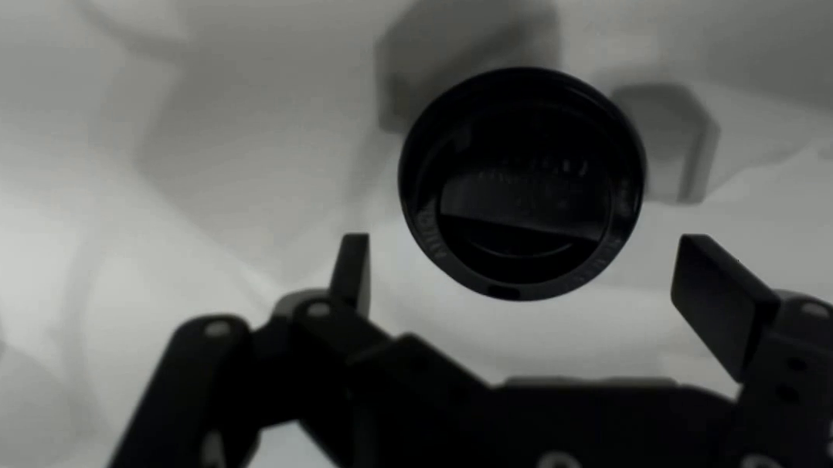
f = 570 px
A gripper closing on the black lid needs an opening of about 7.5 cm.
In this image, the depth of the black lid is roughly 16.6 cm.
